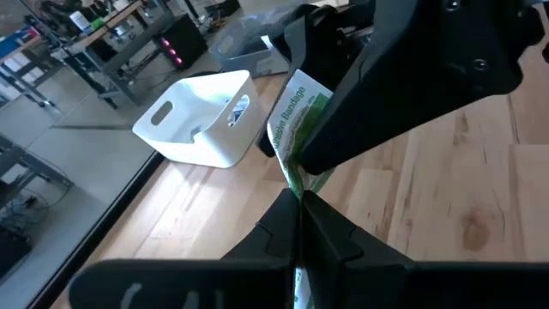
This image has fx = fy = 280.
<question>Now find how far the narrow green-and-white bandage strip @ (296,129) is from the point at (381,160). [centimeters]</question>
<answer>Approximately 23.4 centimeters</answer>
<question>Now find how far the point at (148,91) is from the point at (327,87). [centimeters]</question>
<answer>Approximately 381.5 centimeters</answer>
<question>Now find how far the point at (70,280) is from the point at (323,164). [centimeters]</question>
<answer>Approximately 46.4 centimeters</answer>
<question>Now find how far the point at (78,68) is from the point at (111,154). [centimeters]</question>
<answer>Approximately 146.1 centimeters</answer>
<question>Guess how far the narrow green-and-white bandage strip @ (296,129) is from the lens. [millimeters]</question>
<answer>Approximately 105 millimeters</answer>
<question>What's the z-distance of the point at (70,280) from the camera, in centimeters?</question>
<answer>Approximately 39.7 centimeters</answer>
